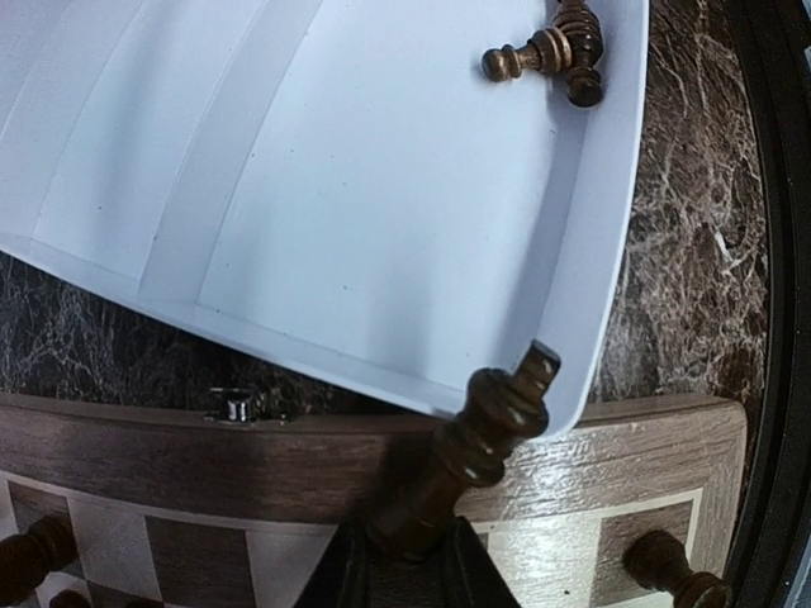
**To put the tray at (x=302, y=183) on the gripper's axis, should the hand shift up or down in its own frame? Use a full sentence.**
In the gripper's own frame, pointing straight at the tray at (x=302, y=183) requires the gripper to move up.

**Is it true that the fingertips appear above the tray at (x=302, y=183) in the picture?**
No.

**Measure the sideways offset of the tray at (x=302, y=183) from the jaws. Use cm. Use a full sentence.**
The lateral offset of the tray at (x=302, y=183) from the gripper fingertips is 3 cm left.

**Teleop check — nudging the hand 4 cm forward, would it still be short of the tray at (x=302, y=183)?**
Yes.

